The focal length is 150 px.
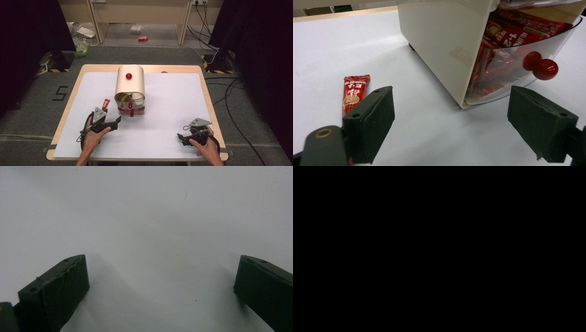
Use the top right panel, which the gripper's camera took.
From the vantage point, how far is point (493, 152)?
12.7 centimetres

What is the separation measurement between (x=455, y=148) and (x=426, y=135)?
27mm

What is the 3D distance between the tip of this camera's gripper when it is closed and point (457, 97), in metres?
0.022

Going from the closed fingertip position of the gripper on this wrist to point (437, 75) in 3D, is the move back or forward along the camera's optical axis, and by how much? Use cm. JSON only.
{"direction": "forward", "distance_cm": 4.5}

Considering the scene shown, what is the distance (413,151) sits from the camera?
125 millimetres

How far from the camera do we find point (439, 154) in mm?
124

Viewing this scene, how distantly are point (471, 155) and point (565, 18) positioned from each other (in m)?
0.160

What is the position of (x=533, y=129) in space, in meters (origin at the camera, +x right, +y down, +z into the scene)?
(0.047, 0.023, 0.074)

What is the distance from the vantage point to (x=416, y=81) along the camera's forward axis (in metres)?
0.182

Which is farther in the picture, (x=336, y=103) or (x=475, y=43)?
(x=336, y=103)

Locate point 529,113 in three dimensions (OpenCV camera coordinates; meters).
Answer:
(0.046, 0.015, 0.077)

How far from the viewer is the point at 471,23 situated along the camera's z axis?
0.295ft

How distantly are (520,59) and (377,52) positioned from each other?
0.612 feet

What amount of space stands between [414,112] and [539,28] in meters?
0.145

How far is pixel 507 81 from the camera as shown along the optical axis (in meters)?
0.141

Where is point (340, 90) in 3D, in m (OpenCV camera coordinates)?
(-0.110, 0.009, 0.166)

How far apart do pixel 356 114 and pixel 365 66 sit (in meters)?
0.151

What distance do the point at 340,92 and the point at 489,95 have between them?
0.520 ft

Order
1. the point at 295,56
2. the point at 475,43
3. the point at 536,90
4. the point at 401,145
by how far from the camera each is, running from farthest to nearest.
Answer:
the point at 295,56
the point at 536,90
the point at 401,145
the point at 475,43

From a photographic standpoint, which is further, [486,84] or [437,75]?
[437,75]

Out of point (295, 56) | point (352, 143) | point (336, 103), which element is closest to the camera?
point (352, 143)

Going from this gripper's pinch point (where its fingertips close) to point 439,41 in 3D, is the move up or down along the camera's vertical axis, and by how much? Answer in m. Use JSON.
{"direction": "up", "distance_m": 0.043}

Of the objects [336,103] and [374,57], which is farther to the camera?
[374,57]

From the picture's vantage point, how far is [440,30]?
12.4 centimetres

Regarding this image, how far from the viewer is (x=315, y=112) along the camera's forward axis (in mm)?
145

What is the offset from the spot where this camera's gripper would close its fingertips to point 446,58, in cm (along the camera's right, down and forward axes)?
(-0.4, -2.9, 1.6)

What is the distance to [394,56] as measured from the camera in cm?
21.6
